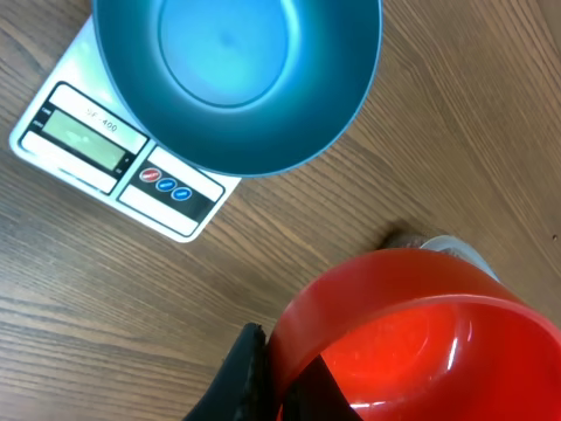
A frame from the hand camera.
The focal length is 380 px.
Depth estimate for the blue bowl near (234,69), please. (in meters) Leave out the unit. 0.278
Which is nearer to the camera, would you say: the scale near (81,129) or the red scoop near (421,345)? red scoop
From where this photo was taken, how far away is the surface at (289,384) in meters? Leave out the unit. 0.069
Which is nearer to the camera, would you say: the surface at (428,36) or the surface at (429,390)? surface at (429,390)
